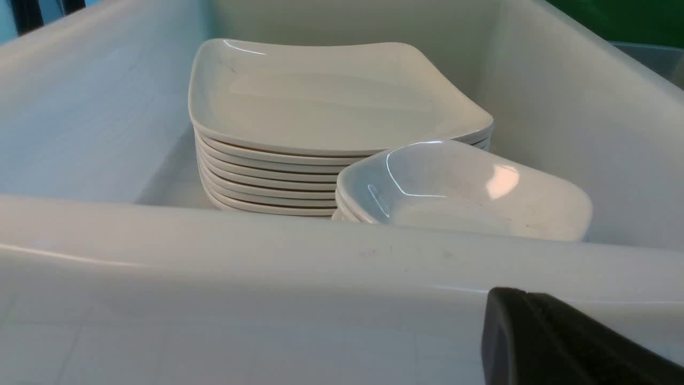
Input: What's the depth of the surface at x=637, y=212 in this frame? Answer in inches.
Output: About 11.3 inches
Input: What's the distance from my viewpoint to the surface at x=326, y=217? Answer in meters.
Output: About 0.366 meters
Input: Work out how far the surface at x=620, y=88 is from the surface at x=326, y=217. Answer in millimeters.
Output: About 221 millimeters
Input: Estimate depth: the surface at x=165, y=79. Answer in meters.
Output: About 0.468 meters
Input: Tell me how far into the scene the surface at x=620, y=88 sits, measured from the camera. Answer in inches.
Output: About 12.8 inches
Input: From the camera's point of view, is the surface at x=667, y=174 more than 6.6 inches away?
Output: Yes
